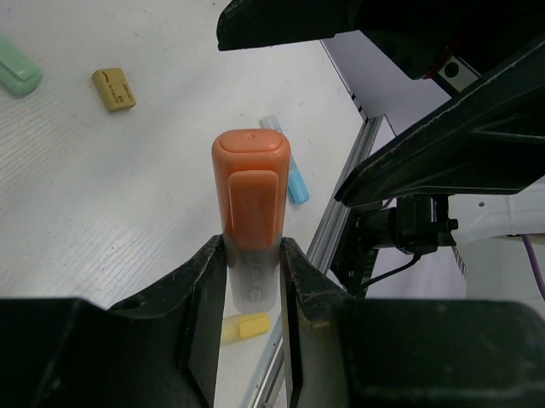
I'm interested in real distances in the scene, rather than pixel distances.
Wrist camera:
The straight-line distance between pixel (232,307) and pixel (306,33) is 11 in.
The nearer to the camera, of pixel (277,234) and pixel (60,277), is pixel (277,234).
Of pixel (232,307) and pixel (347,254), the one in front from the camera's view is pixel (232,307).
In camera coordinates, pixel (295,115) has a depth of 19 in.
